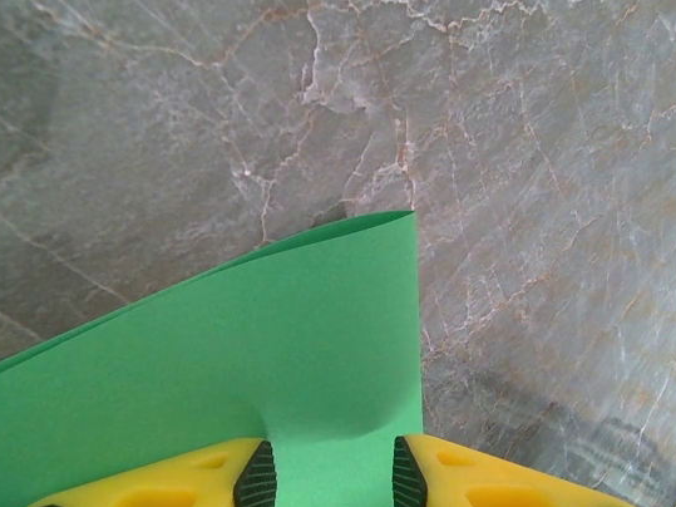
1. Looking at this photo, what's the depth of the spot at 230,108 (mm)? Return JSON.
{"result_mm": 71}
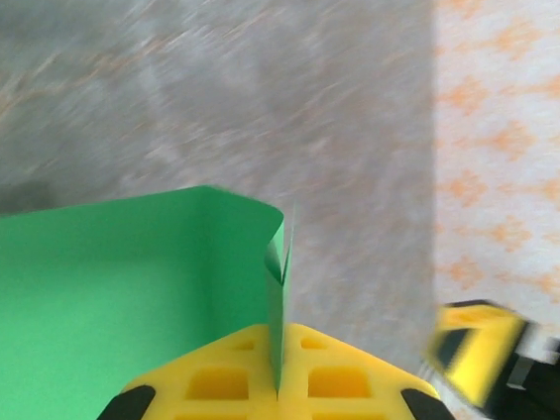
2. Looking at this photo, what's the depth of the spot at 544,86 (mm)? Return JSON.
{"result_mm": 541}
